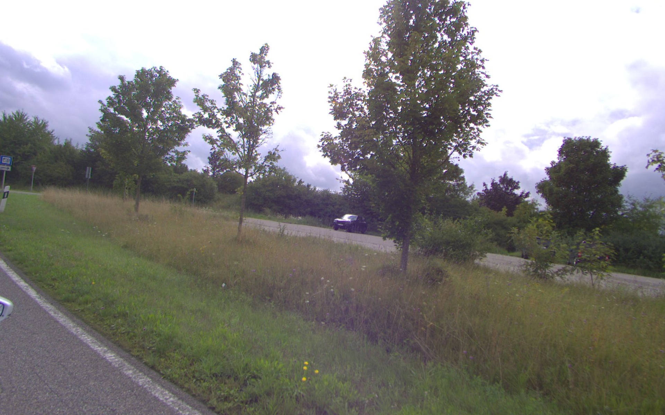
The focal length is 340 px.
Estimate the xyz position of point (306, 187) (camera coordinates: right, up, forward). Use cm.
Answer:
(-349, 350, 4264)

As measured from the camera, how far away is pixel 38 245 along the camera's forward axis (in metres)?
7.38

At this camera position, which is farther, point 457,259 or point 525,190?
point 525,190

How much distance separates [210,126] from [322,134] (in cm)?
448

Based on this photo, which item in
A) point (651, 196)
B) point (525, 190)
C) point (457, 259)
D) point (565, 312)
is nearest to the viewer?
point (565, 312)

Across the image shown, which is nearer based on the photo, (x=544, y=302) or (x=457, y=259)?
(x=544, y=302)

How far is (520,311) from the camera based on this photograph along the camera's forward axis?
674cm

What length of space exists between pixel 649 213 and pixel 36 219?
139 ft

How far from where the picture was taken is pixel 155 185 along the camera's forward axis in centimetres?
4283

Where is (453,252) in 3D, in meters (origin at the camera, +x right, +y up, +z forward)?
(4.15, -1.19, 11.88)

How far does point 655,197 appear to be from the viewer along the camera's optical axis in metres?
29.3

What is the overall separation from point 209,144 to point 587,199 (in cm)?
3255

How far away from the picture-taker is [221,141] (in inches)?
457

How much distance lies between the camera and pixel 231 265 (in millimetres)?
8108

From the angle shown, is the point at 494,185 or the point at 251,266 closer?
the point at 251,266

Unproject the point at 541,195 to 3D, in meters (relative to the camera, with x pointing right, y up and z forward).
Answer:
(20.70, 2.07, 34.03)

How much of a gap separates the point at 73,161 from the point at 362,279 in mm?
50379

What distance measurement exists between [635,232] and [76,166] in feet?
192

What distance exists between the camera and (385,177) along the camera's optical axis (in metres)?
7.69

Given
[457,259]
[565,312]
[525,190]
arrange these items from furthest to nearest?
1. [525,190]
2. [457,259]
3. [565,312]

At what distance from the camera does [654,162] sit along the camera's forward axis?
689cm

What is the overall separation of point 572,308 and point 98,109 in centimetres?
1912

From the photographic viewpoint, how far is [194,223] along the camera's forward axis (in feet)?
53.8
